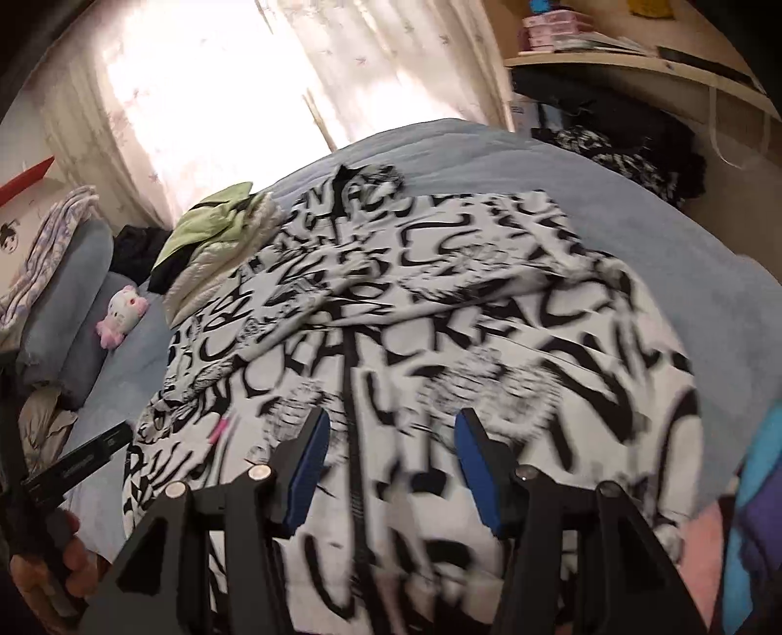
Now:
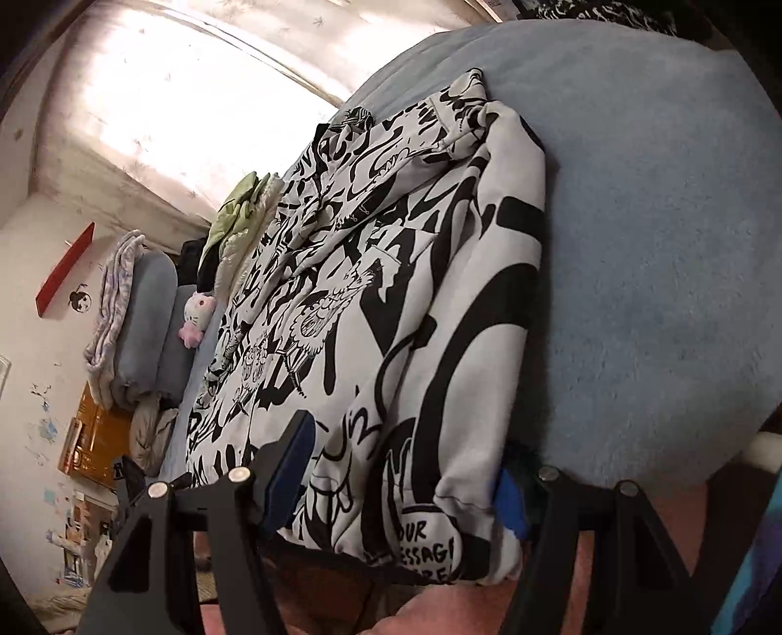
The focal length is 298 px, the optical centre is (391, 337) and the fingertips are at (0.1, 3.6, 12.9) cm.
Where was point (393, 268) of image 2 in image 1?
[590, 376]
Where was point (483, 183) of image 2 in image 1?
[647, 333]
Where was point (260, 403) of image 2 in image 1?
[411, 486]
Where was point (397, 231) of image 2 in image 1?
[539, 334]
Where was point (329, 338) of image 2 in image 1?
[553, 426]
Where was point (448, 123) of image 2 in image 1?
[549, 246]
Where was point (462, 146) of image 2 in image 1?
[579, 277]
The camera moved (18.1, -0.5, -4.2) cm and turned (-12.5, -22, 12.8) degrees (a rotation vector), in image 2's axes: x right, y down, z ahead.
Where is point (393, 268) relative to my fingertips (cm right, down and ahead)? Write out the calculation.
Same point in image 1: (590, 376)
Lens distortion: too large to triangulate
Estimated depth ≈ 14.1 cm
Right of the camera = (x − centre x) × depth ÷ focal length = (393 − 391) × 14.1 ÷ 298 = 0.1 cm
Down from the camera = (y − centre y) × depth ÷ focal length = (268 − 337) × 14.1 ÷ 298 = -3.3 cm
From the fingertips = (right, down, depth) − fingertips = (0.1, -3.3, 14.1) − (0.1, 3.6, 12.9) = (0.0, -6.9, 1.2) cm
If I closed now, would that point be between the fingertips? no
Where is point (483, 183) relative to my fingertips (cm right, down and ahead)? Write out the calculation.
Same point in image 1: (647, 333)
Lens distortion: too large to triangulate
Estimated depth ≈ 11.6 cm
Right of the camera ≈ 4.1 cm
Down from the camera ≈ -6.9 cm
From the fingertips = (right, down, depth) − fingertips = (4.1, -6.9, 11.6) − (0.1, 3.6, 12.9) = (4.0, -10.5, -1.3) cm
If I closed now, would that point be between the fingertips? no
